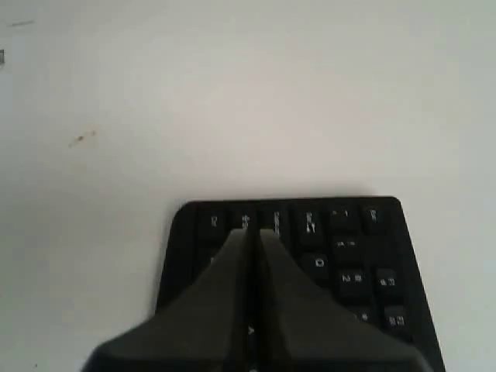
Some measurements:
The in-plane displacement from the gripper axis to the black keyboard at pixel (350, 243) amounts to 5.8 cm to the right and 4.1 cm down.
